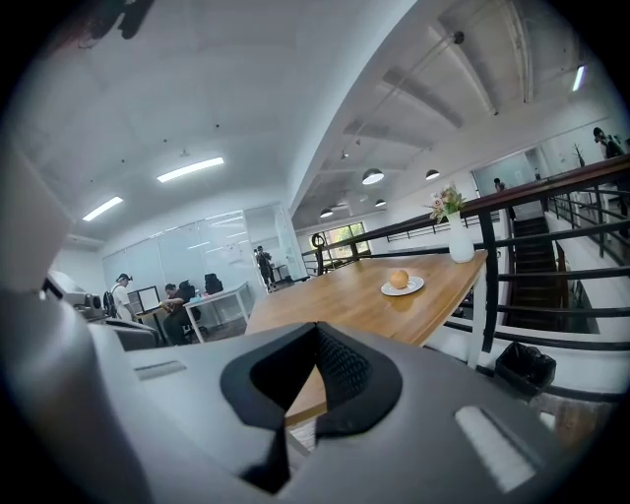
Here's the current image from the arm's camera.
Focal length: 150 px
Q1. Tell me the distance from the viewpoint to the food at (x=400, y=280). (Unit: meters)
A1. 0.461 m

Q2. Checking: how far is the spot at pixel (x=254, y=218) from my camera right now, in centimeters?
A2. 386.0 cm

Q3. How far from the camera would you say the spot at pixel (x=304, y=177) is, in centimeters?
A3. 229.8 cm

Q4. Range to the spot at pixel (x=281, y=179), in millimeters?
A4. 3557 mm

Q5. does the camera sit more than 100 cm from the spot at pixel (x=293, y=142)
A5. Yes

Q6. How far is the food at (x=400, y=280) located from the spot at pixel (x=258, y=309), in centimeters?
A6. 71.9 cm

